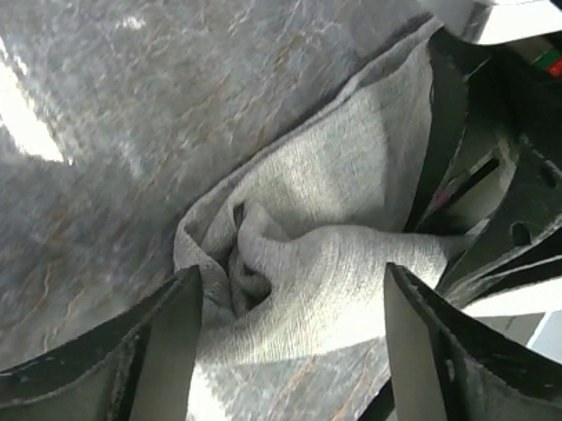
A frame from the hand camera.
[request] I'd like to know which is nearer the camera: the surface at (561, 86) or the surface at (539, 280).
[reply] The surface at (561, 86).
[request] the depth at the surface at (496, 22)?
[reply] 10.2 cm.
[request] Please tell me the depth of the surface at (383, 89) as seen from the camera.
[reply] 21.7 cm.
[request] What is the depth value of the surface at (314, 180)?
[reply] 19.8 cm.
